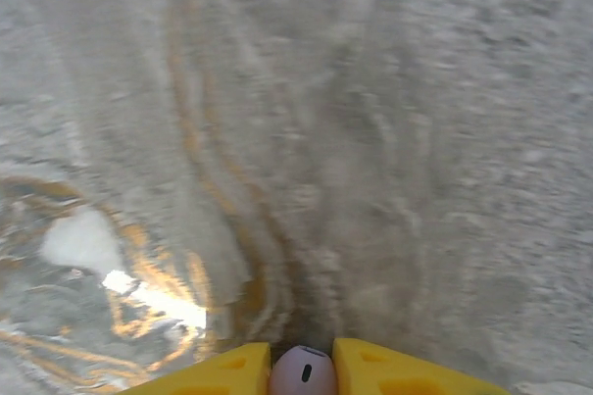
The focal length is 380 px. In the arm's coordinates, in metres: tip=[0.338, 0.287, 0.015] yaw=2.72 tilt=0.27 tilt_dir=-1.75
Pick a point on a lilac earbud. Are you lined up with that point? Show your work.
Lilac earbud: pixel (302, 381)
Spot straight below the gripper: (304, 358)
Error right in the image ≈ 0.000 m
Error up in the image ≈ -0.001 m
Image right, in the arm's axes = (cos(yaw), sin(yaw)) = (cos(2.72), sin(2.72)) = (-0.912, 0.409)
Image up, in the arm's axes = (-sin(yaw), cos(yaw)) = (-0.409, -0.912)
Move = error right * image right + error up * image up = 0.000 * (-0.912, 0.409) + (-0.001) * (-0.409, -0.912) = (0.000, 0.001) m
Target = tip + move = (0.338, 0.287) + (0.000, 0.001) = (0.338, 0.288) m
Length of the move = sqrt(0.000^2 + 0.001^2) = 0.001 m
Lined up (within 0.02 m)? 0.001 < 0.02, so yes
